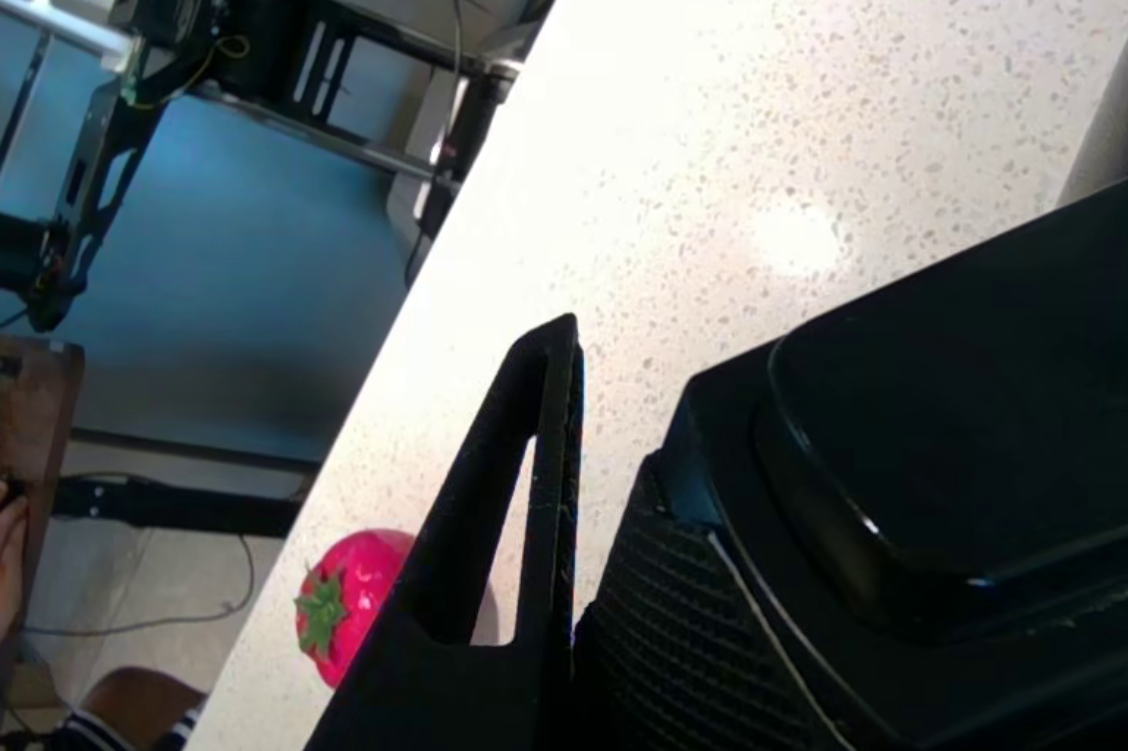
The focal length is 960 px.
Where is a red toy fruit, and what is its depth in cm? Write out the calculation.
Pixel: (355, 574)
Edge pixels: (309, 655), (377, 530)
Apparent size = sqrt((377 - 309)^2 + (655 - 530)^2) = 142 px
Actual size ≈ 6.4 cm
Depth = focal length * actual size / apparent size = 960 * 6.4 / 142 = 43.3 cm
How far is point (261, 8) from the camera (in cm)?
110.8
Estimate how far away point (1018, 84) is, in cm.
34.0
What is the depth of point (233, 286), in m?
1.718
